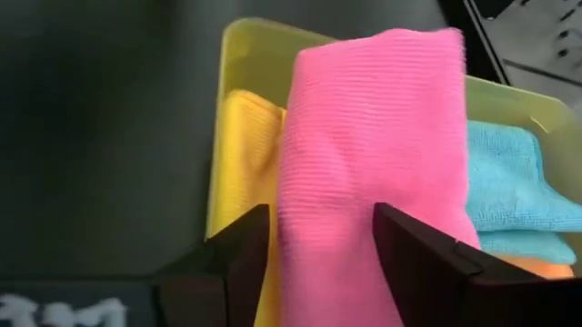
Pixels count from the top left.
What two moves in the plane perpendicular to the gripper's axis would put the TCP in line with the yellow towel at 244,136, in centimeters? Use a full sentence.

The alignment correction needed for the yellow towel at 244,136 in the end effector's frame is 3 centimeters left and 2 centimeters up.

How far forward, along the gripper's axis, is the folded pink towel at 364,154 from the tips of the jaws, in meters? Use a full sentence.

The axial distance from the jaws to the folded pink towel at 364,154 is 0.01 meters.

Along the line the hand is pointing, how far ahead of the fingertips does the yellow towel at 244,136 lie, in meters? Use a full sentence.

The axial distance from the jaws to the yellow towel at 244,136 is 0.03 meters.

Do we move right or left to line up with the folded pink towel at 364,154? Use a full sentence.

Compared with the jaws, the folded pink towel at 364,154 is off to the right.

